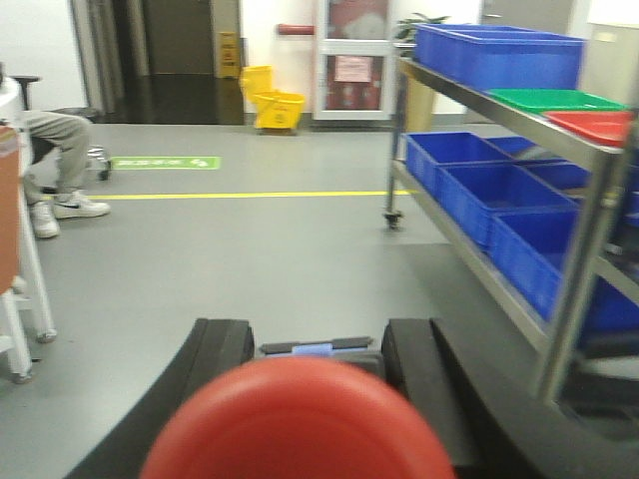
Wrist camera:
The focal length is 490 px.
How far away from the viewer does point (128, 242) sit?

243.3 centimetres, roughly.

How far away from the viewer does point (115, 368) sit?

163.1 centimetres, roughly.

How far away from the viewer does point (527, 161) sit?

205.3 centimetres, roughly.

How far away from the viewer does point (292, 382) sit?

6.9 centimetres, roughly.

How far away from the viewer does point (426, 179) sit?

215.4 centimetres, roughly.

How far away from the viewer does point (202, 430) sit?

6.6 centimetres, roughly.

